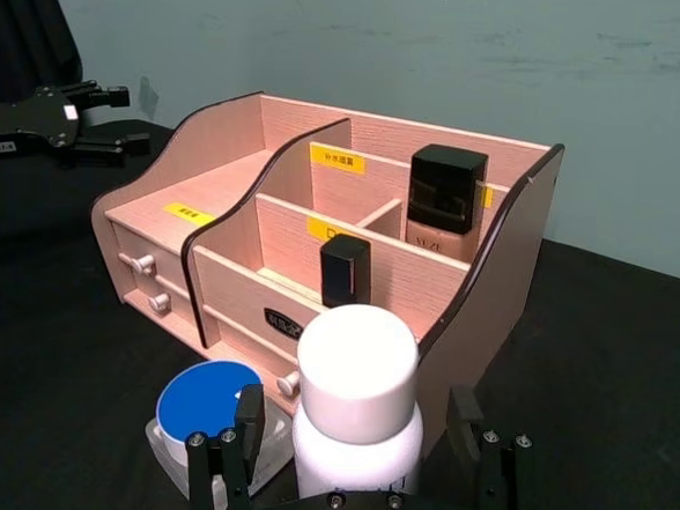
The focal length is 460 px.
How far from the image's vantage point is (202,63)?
0.689 m

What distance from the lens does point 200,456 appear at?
0.429 ft

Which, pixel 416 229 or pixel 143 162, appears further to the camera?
pixel 143 162

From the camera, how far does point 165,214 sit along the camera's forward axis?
0.340m

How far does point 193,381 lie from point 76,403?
0.115m

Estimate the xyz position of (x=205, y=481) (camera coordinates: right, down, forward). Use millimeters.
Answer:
(-37, 62, 124)

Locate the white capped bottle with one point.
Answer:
(357,382)

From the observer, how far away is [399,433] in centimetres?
13.6

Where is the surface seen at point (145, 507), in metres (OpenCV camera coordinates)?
(-0.102, 0.133, 0.236)

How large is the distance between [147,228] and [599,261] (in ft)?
1.278

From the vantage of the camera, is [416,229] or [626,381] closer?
[416,229]

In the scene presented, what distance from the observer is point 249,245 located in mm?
325

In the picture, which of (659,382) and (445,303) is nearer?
(445,303)

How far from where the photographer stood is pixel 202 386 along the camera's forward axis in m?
0.235

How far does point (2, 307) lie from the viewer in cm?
38.2

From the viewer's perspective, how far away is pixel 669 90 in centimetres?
35.9

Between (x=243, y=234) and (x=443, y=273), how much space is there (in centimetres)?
14.5

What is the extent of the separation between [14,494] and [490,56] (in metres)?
0.488
